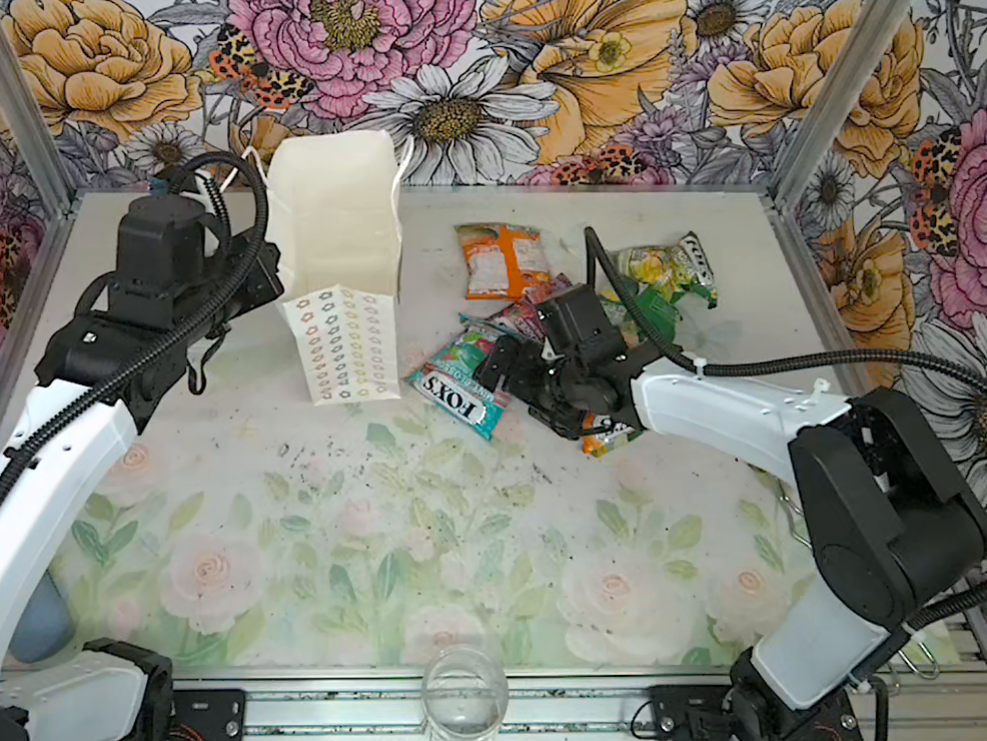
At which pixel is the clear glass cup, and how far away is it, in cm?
(464, 684), 78.6 cm
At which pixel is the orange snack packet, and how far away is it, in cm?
(502, 259), 111.1 cm
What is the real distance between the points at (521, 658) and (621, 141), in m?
0.768
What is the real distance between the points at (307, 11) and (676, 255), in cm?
61.4
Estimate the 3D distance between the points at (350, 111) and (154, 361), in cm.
70.2
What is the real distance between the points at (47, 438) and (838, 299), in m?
1.119
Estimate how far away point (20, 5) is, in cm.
101.7
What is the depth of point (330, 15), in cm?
103.7
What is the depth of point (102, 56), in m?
1.078
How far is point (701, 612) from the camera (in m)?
0.832
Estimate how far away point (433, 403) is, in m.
0.984
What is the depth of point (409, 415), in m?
0.983
